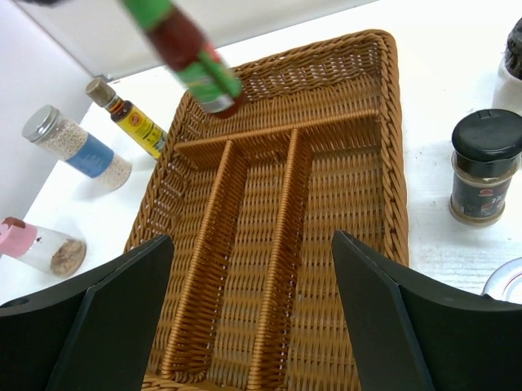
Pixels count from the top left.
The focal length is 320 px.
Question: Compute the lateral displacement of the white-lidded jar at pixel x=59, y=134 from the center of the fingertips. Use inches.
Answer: left by 11.0 in

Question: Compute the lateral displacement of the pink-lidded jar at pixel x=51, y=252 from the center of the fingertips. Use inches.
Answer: left by 11.7 in

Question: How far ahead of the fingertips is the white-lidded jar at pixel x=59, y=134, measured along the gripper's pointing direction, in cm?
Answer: 27.7 cm

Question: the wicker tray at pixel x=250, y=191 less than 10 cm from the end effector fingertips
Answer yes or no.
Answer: no

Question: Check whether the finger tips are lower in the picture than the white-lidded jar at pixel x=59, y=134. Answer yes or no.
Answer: yes

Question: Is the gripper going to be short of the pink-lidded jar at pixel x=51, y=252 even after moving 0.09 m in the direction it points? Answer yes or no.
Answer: yes

